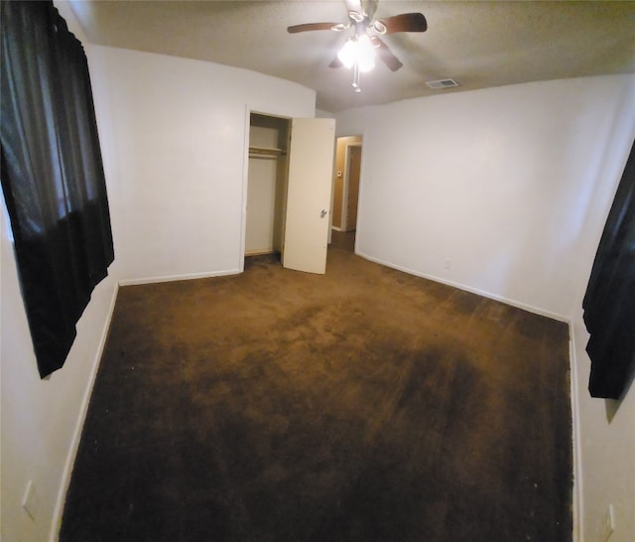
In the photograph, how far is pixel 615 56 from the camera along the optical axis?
8.19 feet

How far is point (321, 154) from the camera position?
4043 millimetres

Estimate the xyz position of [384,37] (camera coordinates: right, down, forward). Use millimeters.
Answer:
(530, -1849, 2490)

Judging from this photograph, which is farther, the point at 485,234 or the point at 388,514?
the point at 485,234

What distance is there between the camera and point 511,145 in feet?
11.5

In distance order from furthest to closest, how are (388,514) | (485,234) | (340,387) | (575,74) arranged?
(485,234) → (575,74) → (340,387) → (388,514)

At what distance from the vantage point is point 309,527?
4.22ft

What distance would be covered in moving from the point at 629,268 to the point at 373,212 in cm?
390

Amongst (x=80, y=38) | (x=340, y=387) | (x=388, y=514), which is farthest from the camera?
(x=80, y=38)

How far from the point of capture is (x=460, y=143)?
393 centimetres

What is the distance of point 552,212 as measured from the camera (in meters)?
3.33

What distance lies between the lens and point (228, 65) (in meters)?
3.47

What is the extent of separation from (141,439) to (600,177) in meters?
4.26

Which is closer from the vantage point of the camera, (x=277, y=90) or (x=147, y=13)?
(x=147, y=13)

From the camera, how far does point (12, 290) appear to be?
101 centimetres

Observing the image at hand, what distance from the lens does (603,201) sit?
302 centimetres

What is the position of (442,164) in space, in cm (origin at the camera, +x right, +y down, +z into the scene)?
(164, -140, 413)

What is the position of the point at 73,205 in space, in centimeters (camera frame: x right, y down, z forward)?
(-121, -32, 156)

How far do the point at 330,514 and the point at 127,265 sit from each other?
3.27m

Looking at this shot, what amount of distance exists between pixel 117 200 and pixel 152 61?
145cm

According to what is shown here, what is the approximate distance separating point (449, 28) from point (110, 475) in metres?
3.37

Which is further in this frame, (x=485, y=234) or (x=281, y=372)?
(x=485, y=234)

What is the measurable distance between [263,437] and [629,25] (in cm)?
342
